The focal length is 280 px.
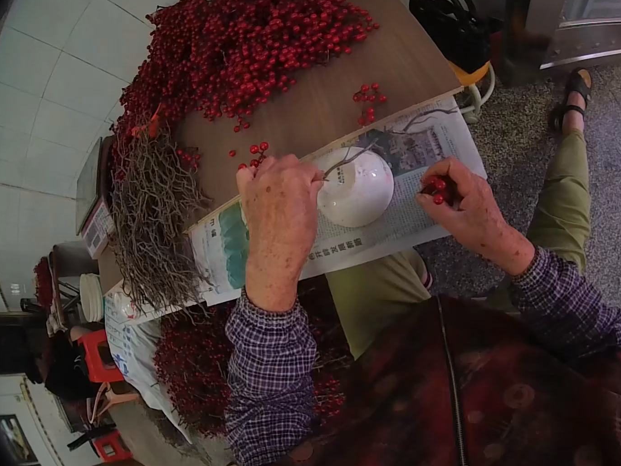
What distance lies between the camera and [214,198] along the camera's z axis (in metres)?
0.49

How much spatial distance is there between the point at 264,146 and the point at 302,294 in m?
0.41

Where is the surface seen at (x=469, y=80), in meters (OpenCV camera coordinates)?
(0.388, -0.399, 0.552)

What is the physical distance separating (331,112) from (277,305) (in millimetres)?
297

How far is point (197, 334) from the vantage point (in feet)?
2.75

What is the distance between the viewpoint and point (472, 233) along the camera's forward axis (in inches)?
10.20

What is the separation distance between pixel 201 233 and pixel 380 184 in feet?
1.24

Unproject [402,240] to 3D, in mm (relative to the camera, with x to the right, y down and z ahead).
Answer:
(125, 11, 369)

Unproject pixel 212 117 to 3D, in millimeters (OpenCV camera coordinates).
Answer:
(-216, -235, 526)

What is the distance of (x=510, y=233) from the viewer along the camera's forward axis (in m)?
0.25

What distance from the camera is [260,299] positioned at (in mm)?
260

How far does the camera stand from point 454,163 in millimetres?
262

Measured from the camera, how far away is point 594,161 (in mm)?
518

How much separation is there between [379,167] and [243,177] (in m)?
0.17

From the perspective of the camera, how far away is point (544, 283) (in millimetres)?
227

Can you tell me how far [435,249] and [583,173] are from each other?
0.49 m

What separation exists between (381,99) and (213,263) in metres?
0.41

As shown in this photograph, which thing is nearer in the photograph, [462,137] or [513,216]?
[462,137]

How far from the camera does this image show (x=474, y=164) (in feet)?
1.02
